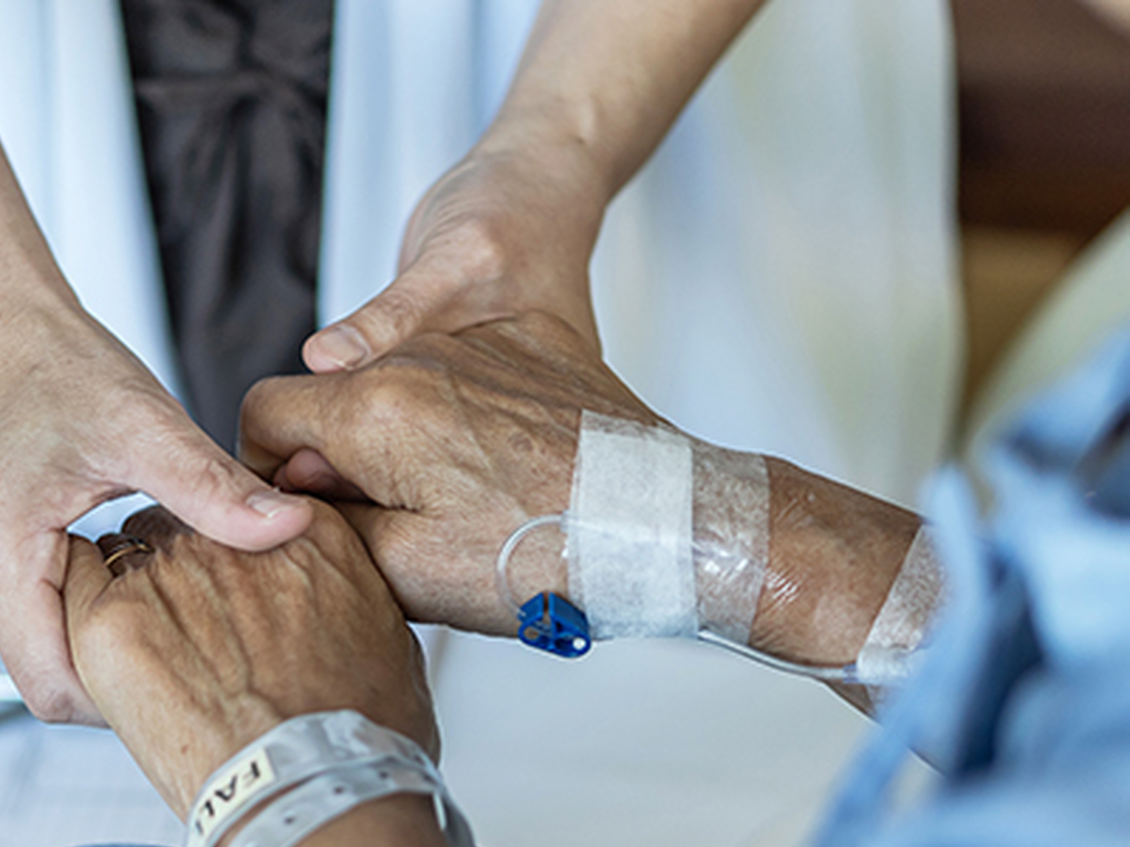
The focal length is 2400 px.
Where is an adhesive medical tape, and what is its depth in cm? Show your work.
Pixel: (631, 532)
Edge pixels: (622, 422), (639, 636)
Size in pixels = √((639 - 622)² + (636 - 422)²) = 215 px
Physical size ≈ 6.1 cm
Depth = focal length · physical size / size in pixels = 2400 · 6.1 / 215 = 68.1 cm
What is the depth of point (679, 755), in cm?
89.2
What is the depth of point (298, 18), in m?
0.96
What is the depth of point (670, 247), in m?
1.03
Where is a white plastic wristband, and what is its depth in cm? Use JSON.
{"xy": [289, 828], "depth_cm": 55.7}
